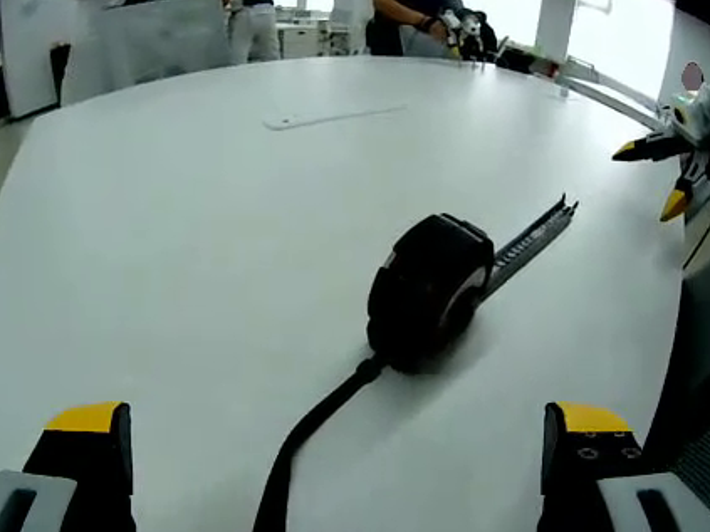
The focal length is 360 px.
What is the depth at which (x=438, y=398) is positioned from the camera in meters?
0.212

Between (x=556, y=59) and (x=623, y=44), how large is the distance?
115.5 cm

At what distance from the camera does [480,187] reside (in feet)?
1.428

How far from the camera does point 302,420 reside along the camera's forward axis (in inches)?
7.41

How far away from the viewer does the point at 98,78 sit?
2.448 feet

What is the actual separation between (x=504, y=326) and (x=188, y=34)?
3.892ft

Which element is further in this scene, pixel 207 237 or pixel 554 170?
pixel 554 170

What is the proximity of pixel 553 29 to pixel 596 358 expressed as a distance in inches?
233.59

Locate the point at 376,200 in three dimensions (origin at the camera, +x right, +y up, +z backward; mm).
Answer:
(24, 71, -382)

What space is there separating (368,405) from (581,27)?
19.699 feet

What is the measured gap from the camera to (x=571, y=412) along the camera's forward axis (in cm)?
9.7

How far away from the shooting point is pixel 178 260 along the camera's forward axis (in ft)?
0.923

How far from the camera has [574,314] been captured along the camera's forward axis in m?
0.274

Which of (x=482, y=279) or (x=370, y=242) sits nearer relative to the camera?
(x=482, y=279)

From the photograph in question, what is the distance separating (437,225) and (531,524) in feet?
0.618

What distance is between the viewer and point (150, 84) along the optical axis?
0.801 metres

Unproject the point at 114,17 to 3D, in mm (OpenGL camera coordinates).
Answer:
(-727, 738, -687)

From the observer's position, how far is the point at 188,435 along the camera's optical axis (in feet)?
0.573

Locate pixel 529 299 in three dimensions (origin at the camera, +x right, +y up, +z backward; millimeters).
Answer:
(153, -31, -284)

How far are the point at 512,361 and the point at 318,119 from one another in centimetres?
50.0

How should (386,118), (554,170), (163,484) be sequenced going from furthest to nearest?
(386,118) → (554,170) → (163,484)

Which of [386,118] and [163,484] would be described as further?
[386,118]

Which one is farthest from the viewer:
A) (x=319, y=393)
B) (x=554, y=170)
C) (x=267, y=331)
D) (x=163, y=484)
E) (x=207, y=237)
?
(x=554, y=170)
